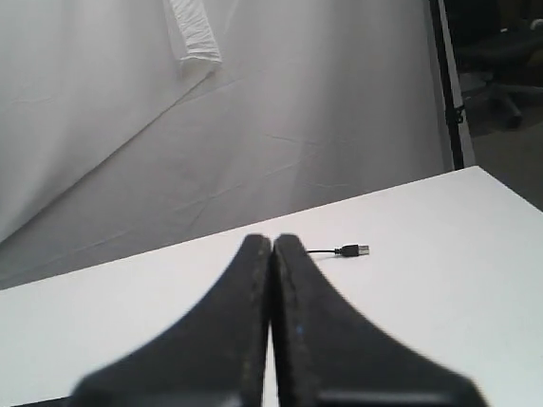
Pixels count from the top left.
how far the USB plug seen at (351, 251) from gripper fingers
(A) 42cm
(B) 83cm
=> (A)
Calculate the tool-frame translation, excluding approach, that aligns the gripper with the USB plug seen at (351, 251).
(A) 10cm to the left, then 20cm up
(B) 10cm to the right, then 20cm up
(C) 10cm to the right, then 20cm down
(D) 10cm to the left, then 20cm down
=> (C)
